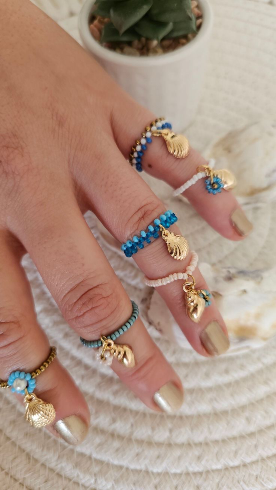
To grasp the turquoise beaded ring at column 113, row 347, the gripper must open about 1.8 centimetres.
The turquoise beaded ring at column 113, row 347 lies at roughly 14.1 centimetres from the camera.
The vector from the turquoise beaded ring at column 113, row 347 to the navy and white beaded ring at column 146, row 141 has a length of 6.7 centimetres.
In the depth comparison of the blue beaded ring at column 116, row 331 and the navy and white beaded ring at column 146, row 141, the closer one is the blue beaded ring.
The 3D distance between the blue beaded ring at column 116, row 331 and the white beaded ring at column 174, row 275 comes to 2.3 centimetres.
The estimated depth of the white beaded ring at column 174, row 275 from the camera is 14.9 centimetres.
